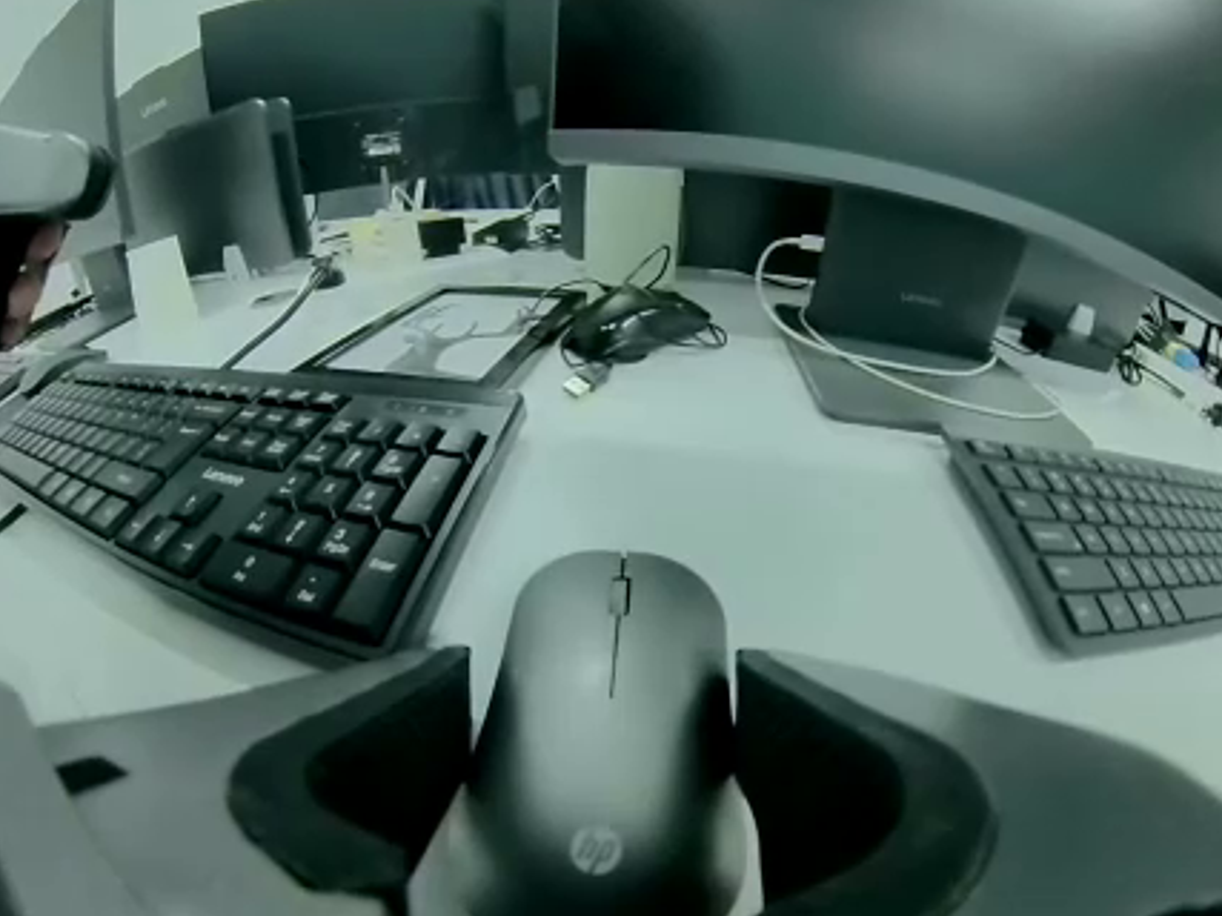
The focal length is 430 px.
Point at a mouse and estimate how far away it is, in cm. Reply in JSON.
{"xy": [625, 324], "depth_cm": 28.5}
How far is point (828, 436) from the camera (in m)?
0.22
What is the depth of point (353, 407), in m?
0.19
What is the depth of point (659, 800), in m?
0.07
